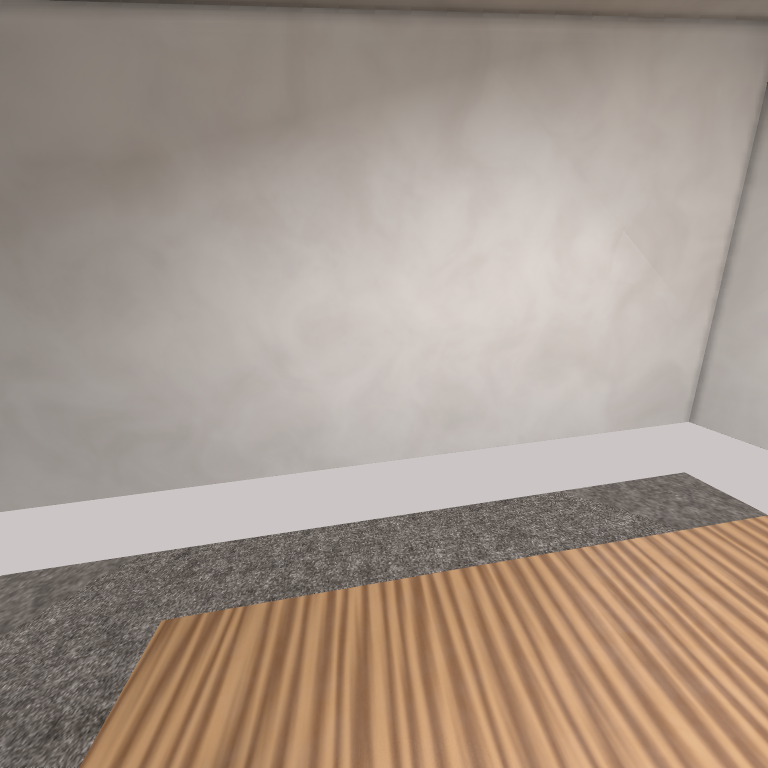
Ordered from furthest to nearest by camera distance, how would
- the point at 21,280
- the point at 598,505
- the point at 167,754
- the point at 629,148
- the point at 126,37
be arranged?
1. the point at 598,505
2. the point at 629,148
3. the point at 21,280
4. the point at 126,37
5. the point at 167,754

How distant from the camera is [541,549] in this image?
1.83m

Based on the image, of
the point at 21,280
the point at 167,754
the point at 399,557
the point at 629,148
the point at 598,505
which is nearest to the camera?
the point at 167,754

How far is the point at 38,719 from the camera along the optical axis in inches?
48.03

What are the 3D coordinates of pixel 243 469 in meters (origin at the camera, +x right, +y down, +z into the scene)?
(-0.695, 0.423, 1.500)

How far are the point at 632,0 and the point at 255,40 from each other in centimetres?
139.2

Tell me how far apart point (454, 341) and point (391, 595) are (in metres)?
1.06

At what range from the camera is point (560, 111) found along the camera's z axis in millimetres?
1253

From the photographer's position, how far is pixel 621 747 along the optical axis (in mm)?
531

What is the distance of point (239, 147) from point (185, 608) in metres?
2.22

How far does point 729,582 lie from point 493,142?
165.0 centimetres

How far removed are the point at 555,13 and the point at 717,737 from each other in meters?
2.13

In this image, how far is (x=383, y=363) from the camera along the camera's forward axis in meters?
1.45

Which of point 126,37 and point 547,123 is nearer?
point 126,37

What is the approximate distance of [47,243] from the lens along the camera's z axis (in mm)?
1149

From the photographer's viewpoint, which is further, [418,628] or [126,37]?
[126,37]

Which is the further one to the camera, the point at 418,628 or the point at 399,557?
the point at 399,557

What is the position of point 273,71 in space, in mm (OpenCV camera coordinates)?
(-400, -1131, 1097)

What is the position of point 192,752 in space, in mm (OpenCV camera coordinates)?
(-355, 683, 562)

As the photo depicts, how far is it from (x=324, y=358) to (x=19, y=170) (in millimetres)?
1251

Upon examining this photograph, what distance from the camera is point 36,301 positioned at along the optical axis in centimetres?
119.5

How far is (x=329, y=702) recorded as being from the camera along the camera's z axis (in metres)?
0.62

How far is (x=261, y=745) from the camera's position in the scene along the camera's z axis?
0.56m
